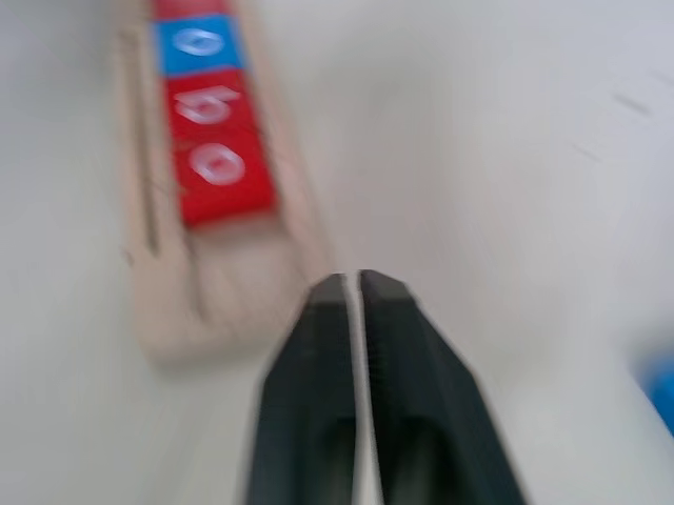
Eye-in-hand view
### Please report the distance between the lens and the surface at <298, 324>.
0.076 m.

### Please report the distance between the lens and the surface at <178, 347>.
0.123 m.

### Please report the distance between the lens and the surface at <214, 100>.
0.144 m.

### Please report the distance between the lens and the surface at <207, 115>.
0.141 m.

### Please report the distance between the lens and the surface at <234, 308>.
0.127 m.

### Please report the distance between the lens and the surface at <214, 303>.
0.127 m.

